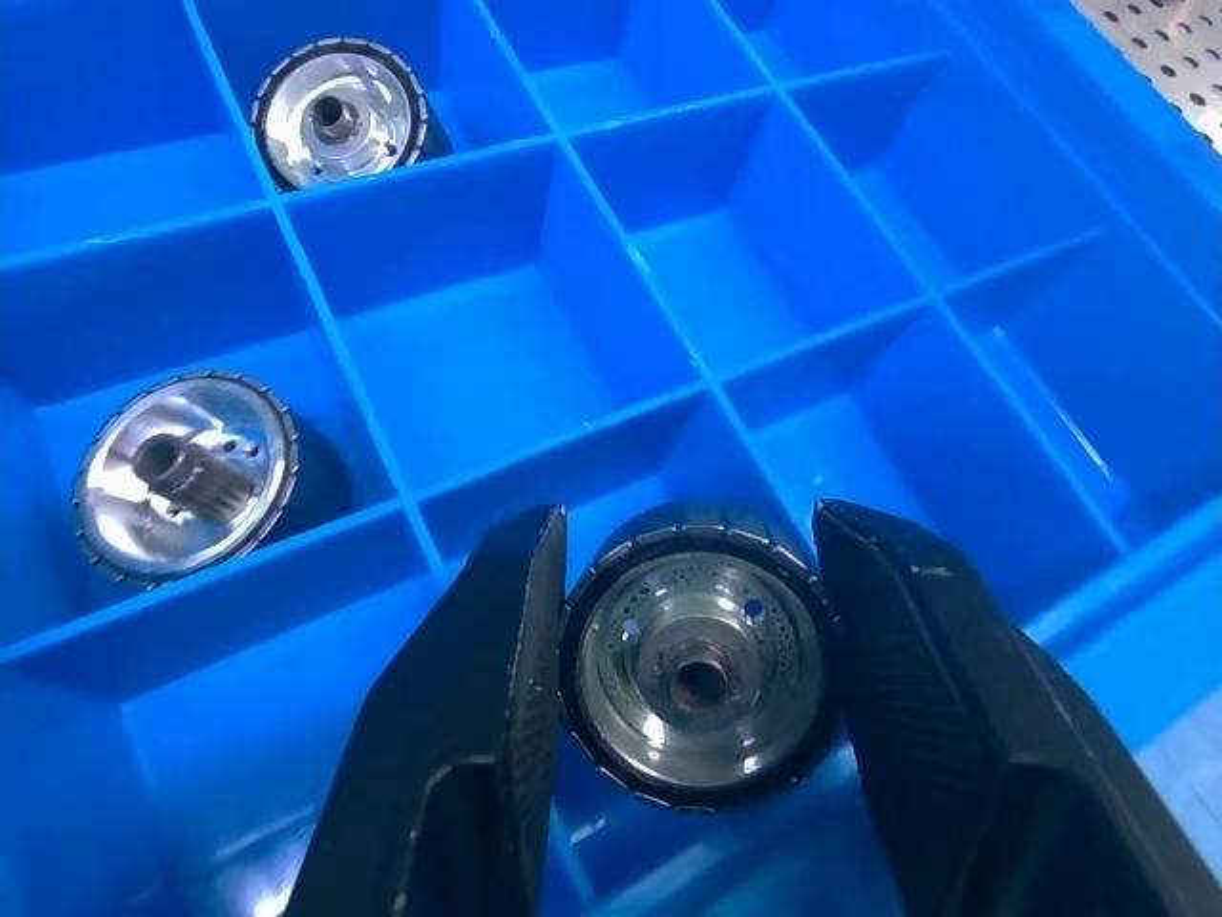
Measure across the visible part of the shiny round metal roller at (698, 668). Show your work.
Actual span ≈ 3.4 cm
Edge pixels: (698, 509), (698, 807)
Apparent span = 807 − 509 = 298 px
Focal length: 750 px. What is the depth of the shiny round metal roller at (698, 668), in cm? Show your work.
Depth = focal length × actual span ÷ apparent span = 750 × 3.4 ÷ 298 = 8.6 cm
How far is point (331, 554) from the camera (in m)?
0.107
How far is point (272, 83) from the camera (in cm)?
14.0
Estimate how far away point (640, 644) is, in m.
0.088
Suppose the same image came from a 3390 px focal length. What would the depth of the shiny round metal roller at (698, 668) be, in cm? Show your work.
Depth = focal length × actual span ÷ apparent span = 3390 × 3.4 ÷ 298 = 38.7 cm
